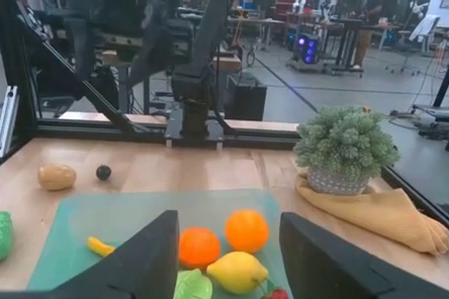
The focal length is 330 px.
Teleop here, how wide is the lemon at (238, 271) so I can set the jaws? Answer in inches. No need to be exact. 2 inches.
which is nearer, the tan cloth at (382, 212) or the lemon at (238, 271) The lemon.
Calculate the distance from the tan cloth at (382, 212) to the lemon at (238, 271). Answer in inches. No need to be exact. 10 inches.
